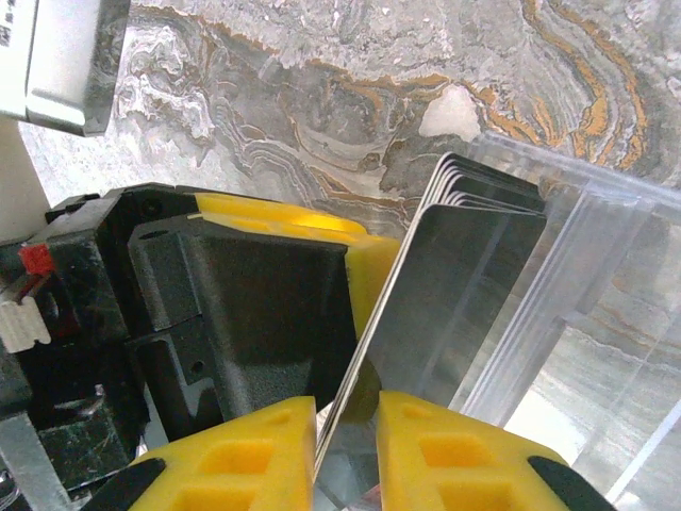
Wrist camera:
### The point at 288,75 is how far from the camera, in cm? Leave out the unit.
17.5

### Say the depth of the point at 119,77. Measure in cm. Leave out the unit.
25.4

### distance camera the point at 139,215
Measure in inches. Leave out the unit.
5.0

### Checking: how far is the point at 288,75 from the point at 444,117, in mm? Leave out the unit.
75

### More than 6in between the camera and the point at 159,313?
no

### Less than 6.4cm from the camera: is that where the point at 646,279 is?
no

